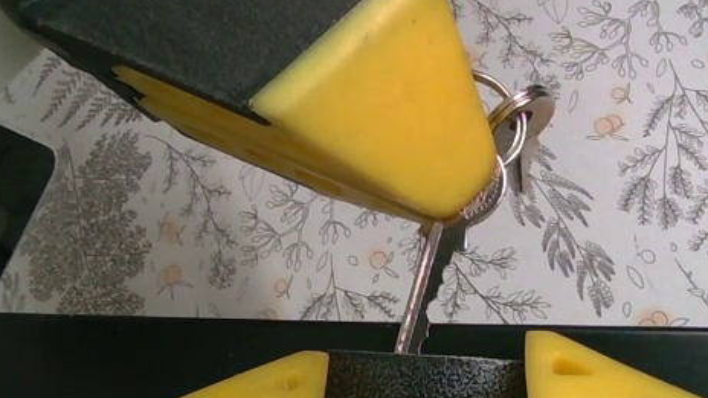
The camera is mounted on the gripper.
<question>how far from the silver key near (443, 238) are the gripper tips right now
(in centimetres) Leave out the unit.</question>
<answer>2.2</answer>
